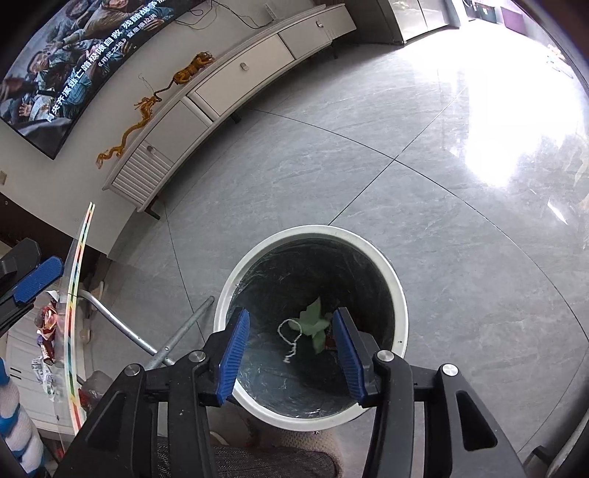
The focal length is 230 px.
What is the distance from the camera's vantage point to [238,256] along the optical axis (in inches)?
28.12

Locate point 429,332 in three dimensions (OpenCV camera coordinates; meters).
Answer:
(0.286, 0.159, 0.386)

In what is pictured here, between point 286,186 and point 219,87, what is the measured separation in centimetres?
73.0

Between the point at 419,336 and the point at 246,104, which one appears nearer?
the point at 419,336

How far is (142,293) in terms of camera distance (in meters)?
0.958

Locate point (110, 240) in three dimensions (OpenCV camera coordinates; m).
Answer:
(-1.349, -0.115, 1.291)

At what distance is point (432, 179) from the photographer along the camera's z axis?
1.642 feet

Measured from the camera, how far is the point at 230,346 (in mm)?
85

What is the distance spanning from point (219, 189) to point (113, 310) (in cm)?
107.9

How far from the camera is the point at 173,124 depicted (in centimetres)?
87.7

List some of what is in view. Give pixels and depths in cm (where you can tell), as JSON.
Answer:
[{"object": "metal leg", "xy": [184, 331]}, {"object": "round white trash bin", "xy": [313, 232], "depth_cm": 28.4}, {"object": "green paper scrap", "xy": [313, 322], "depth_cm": 42.0}]

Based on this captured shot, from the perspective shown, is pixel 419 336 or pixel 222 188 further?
pixel 222 188

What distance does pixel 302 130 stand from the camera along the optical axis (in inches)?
32.76

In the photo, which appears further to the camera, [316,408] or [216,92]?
[216,92]

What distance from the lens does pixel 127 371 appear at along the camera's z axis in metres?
0.060

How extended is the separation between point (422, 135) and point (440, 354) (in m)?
0.629

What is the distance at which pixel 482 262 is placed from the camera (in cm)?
37.2

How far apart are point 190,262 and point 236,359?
829mm
